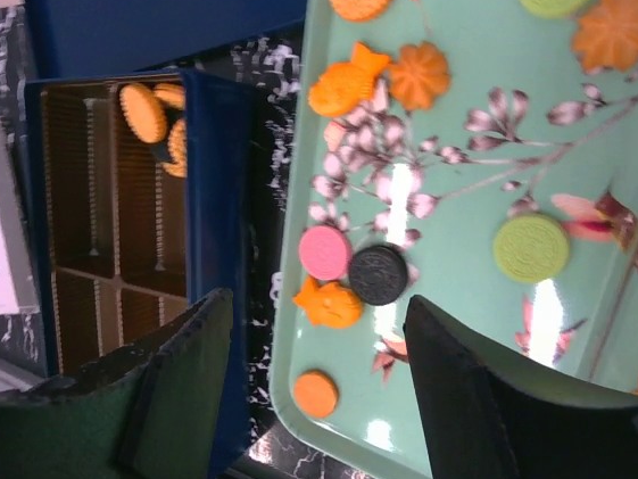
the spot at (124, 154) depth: 39.1 cm.
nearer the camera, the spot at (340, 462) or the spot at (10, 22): The spot at (340, 462).
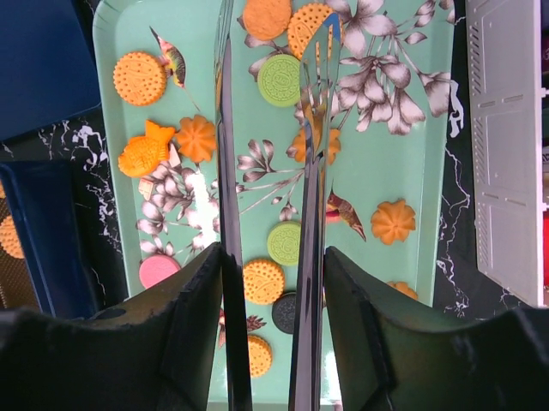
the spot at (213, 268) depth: 11.6 cm.
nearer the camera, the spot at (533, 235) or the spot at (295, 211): The spot at (533, 235).
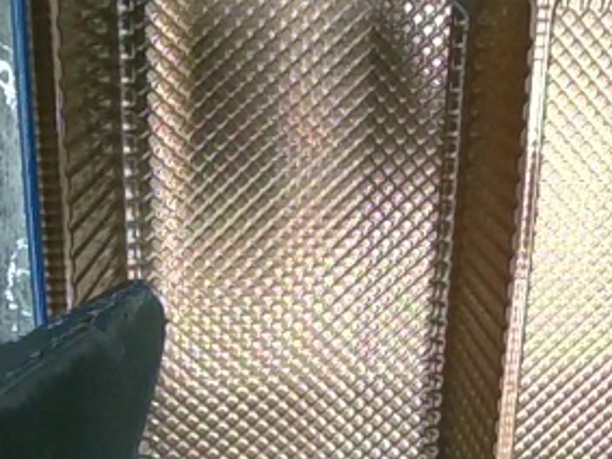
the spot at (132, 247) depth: 23.1 cm.
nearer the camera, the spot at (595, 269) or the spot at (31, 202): The spot at (31, 202).
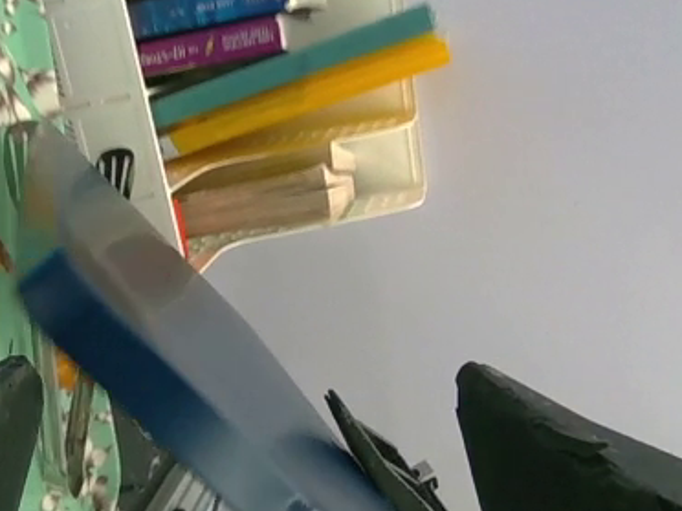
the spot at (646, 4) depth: 70.5 cm.
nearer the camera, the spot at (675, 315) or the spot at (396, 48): The spot at (396, 48).
